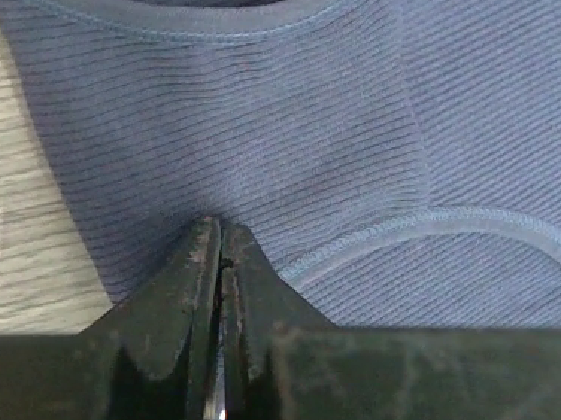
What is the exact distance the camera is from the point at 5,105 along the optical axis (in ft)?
0.419

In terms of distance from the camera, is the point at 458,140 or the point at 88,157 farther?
the point at 458,140

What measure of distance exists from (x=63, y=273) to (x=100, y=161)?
28 millimetres

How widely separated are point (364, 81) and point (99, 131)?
0.064 metres

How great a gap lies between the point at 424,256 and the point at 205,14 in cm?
8.8

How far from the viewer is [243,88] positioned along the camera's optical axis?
0.140 m

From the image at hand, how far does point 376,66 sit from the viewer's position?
0.507 feet

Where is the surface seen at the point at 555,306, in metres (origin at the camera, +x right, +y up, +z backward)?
(0.081, -0.028, -0.200)

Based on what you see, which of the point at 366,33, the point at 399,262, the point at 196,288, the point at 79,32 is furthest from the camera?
the point at 399,262

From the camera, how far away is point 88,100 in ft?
0.426

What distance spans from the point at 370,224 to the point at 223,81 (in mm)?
55

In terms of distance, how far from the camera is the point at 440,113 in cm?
16.5

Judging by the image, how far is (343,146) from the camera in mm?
157

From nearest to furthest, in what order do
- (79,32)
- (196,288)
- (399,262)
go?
(196,288)
(79,32)
(399,262)

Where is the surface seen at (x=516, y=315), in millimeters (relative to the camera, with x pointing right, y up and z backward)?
(68, -30, -195)

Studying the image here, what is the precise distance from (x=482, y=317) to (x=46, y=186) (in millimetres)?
125

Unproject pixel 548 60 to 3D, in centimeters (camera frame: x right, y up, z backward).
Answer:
(7.0, 4.0, -17.3)

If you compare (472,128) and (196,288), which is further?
(472,128)

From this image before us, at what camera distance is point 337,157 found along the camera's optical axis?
0.157 metres

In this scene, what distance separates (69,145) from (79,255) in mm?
27

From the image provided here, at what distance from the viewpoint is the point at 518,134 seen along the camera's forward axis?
0.578 ft

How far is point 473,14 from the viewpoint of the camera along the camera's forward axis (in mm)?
161

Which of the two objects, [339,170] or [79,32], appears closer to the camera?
[79,32]
